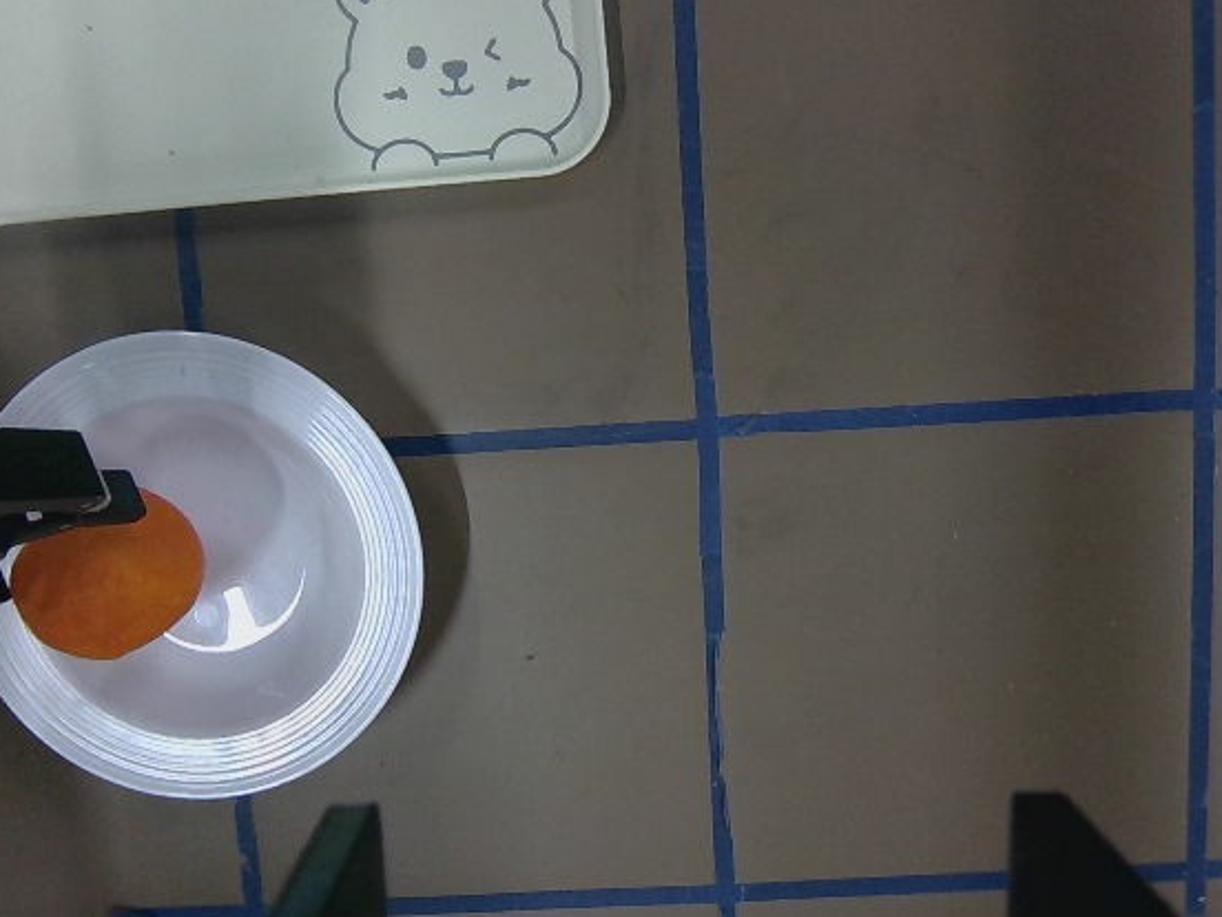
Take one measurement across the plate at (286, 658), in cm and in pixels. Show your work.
Real size ≈ 22.4 cm
Edges: (164, 793), (236, 340)
Size in pixels = sqrt((236 - 164)^2 + (793 - 340)^2) = 459 px
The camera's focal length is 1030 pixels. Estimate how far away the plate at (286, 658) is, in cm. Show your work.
Depth = focal length * real size / size in pixels = 1030 * 22.4 / 459 = 50.3 cm
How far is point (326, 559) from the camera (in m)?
0.503
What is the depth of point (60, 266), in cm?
49.8
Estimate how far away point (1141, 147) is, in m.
0.475
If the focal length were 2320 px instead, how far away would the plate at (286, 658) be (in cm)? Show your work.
Depth = focal length * real size / size in pixels = 2320 * 22.4 / 459 = 113.2 cm
